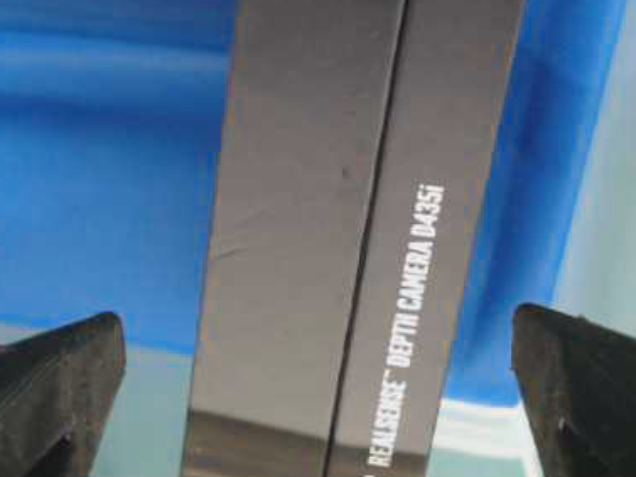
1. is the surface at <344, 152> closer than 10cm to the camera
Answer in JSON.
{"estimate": false}
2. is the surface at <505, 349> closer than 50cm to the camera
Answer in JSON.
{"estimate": true}
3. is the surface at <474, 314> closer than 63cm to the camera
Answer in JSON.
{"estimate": true}
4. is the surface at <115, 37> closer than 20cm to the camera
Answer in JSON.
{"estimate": false}
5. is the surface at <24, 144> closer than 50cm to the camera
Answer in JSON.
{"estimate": true}
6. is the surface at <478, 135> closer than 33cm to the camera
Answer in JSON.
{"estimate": true}
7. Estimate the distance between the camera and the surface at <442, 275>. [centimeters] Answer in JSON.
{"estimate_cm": 21.7}
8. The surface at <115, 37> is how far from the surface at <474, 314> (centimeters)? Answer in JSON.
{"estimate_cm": 12.4}
